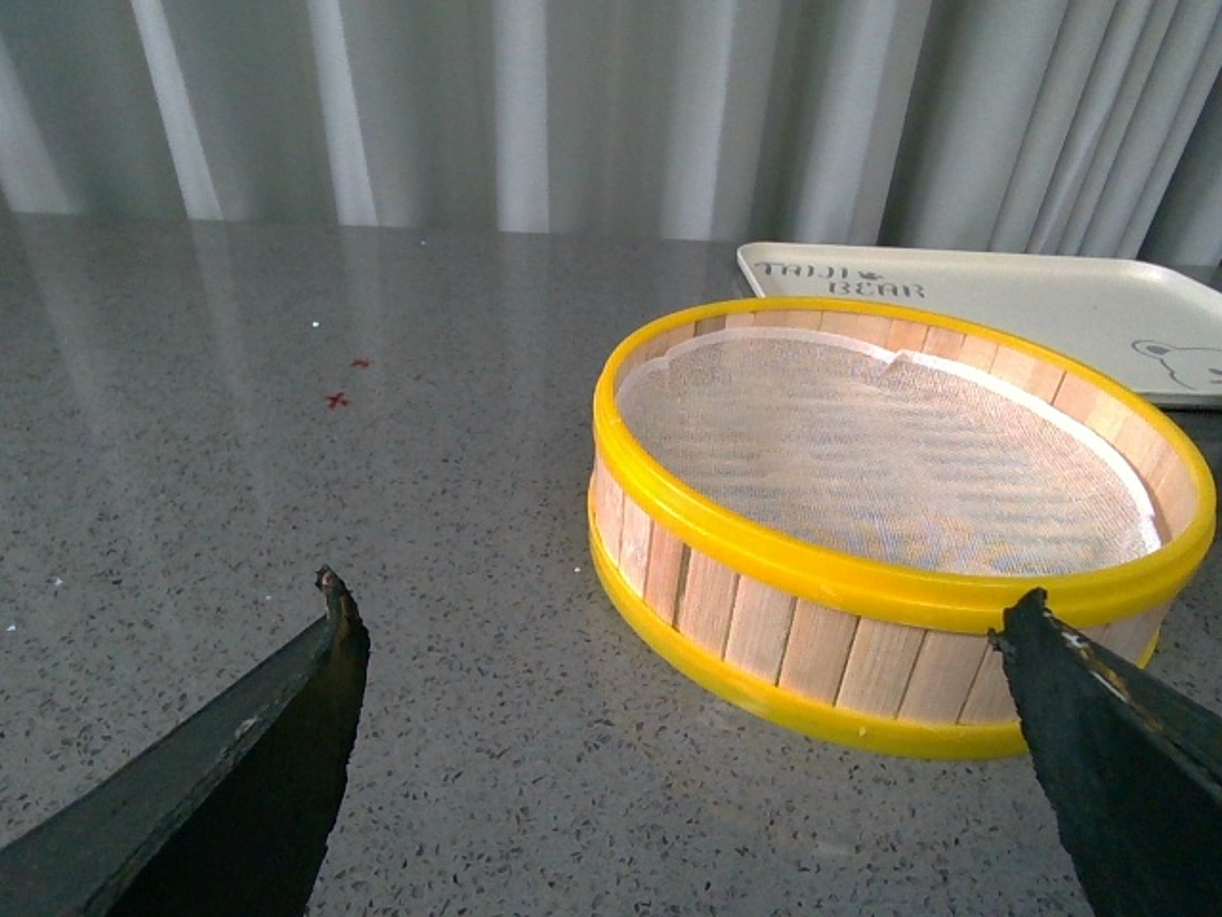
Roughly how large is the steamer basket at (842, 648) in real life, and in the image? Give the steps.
Physical span: about 17.8 cm
Edge pixels: (597, 450), (1169, 603)
Span in pixels = sqrt((1169 - 597)^2 + (603 - 450)^2) = 592 px
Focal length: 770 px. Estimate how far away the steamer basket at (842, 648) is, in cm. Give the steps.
Distance from the camera = focal length * physical span / span in pixels = 770 * 17.8 / 592 = 23.2 cm
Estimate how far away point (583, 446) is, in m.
0.380
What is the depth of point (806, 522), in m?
0.284
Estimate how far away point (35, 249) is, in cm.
62.1
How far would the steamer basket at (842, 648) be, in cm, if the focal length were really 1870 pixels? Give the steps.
Distance from the camera = focal length * physical span / span in pixels = 1870 * 17.8 / 592 = 56.2 cm
